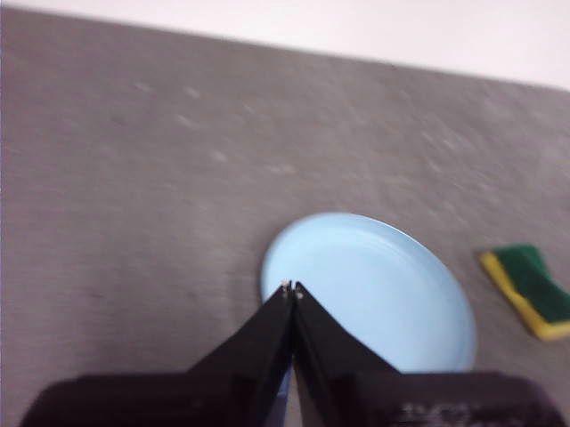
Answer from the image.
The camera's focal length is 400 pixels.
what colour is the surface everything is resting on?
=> it's a dark greyish brown.
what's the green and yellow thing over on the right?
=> looks like a kitchen sponge
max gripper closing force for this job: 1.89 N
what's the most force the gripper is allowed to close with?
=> the gripper can close with at most 1.89 N.
How far from the tips of my gripper is the round light-blue plastic plate @ x=374, y=294, in inches? Just the number.
=> 10.8
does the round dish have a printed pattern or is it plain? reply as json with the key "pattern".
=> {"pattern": "plain"}
